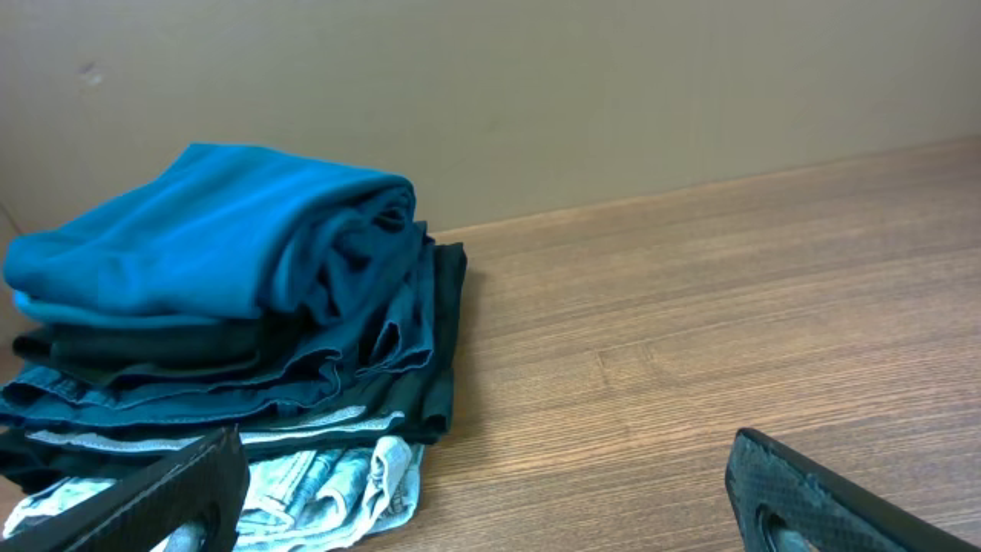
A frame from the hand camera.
What left-right shift would put the TCP in line with the blue fabric at [264, 229]? -> left by 13.4 centimetres
If the hand keeps moving straight where it points, how far until the fingertips are level with the blue fabric at [264, 229]? -> 20.5 centimetres
